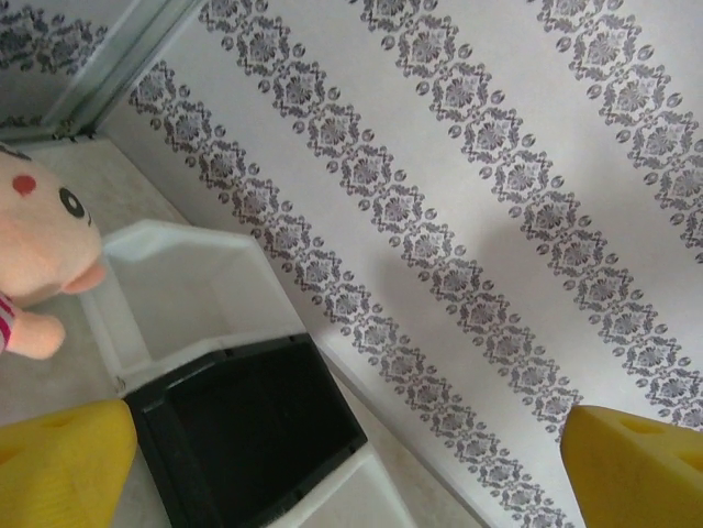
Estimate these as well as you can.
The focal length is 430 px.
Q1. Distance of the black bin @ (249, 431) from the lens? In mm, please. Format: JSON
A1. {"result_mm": 393}

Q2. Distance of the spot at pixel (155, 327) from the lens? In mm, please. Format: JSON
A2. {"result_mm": 393}

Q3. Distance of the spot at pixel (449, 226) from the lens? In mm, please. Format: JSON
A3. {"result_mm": 518}

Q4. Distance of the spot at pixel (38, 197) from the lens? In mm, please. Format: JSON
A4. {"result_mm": 260}

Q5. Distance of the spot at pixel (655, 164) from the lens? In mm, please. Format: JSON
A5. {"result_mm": 460}

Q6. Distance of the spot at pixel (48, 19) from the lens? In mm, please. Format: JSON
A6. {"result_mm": 375}

